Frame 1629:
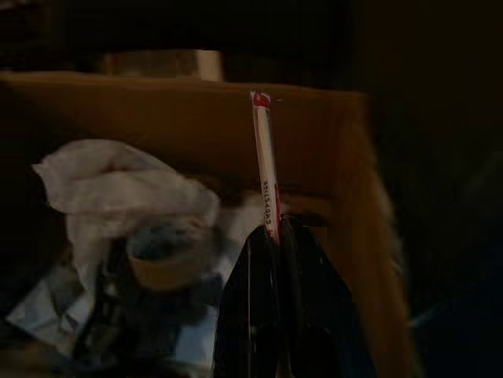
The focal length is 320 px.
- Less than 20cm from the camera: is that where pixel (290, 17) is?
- no
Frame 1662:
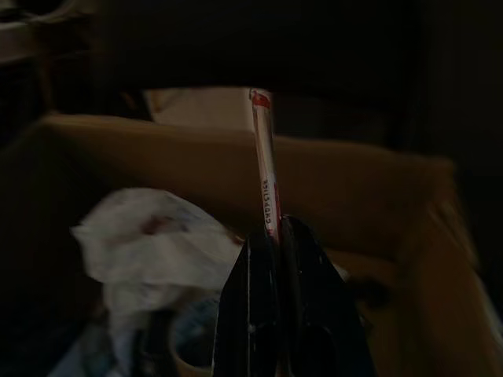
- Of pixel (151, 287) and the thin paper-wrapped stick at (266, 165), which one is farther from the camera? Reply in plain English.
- Pixel (151, 287) is farther.
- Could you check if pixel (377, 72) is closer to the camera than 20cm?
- no
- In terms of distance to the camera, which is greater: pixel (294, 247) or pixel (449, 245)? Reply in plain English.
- It would be pixel (449, 245).
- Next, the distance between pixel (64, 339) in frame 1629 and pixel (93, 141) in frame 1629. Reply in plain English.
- Somewhere around 22.9cm.
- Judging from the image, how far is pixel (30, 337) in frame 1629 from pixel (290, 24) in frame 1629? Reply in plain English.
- Around 49.3cm.
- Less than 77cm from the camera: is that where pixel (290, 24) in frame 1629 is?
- yes
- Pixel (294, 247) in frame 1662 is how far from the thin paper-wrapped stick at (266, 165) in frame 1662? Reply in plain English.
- They're about 2.8cm apart.
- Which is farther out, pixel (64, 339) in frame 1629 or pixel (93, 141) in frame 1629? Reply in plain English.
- It would be pixel (93, 141) in frame 1629.
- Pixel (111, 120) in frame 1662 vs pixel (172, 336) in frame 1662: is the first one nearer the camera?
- no
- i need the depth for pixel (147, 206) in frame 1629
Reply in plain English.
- 34.3cm, roughly.
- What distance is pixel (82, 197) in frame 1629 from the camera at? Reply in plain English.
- Roughly 34.4cm from the viewpoint.
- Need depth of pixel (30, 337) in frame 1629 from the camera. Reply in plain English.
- About 34.6cm.
